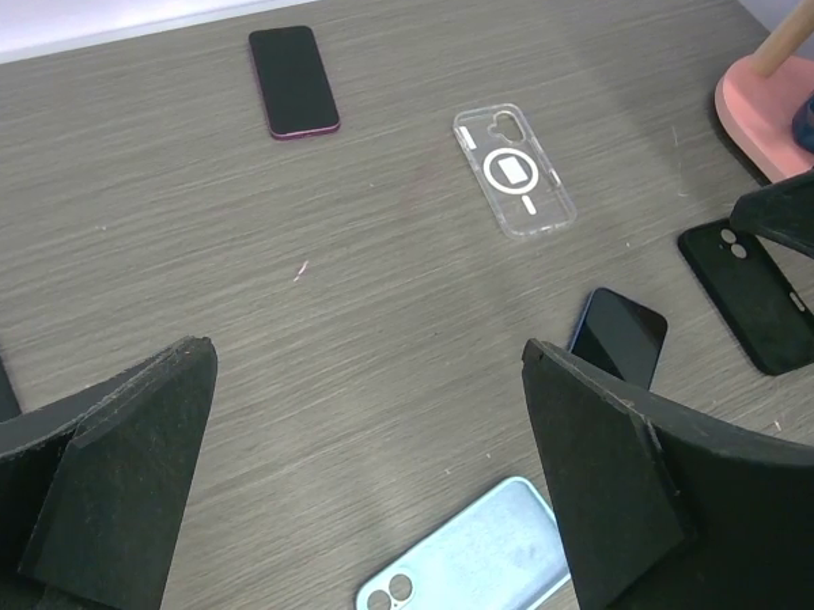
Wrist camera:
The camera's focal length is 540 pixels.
> For alignment with the light-blue-backed phone at pixel 495,559, what lateral step should the arm take? Reply in plain English.
The side-to-side move that centers the gripper on the light-blue-backed phone at pixel 495,559 is 8.4 cm right.
> How far forward of the tool tip is the light-blue-backed phone at pixel 495,559, along the tool axis? Reply in plain English.
Looking down the gripper's axis, the fingertips are behind the light-blue-backed phone at pixel 495,559 by 0.9 cm.
